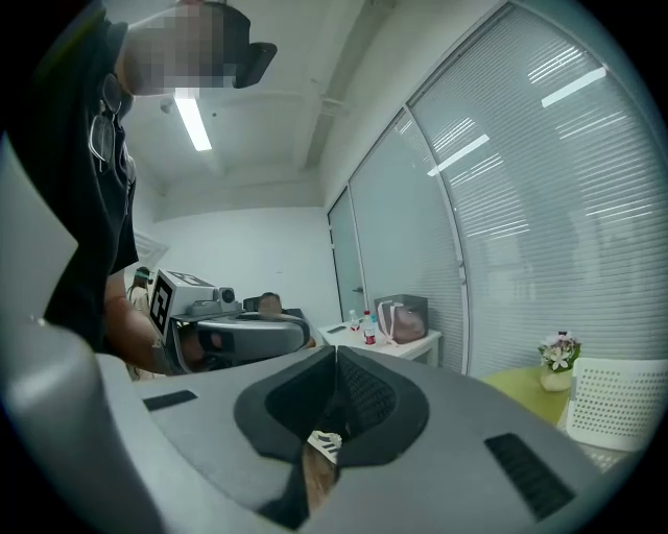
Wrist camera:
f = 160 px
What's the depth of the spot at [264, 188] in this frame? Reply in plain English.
8.0 ft.

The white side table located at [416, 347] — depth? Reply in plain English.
The camera is 2.5 ft from the white side table located at [416, 347].

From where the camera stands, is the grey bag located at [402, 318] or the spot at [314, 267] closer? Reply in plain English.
That's the grey bag located at [402, 318].

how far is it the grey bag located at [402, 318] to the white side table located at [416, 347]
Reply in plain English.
They're about 0.6 ft apart.

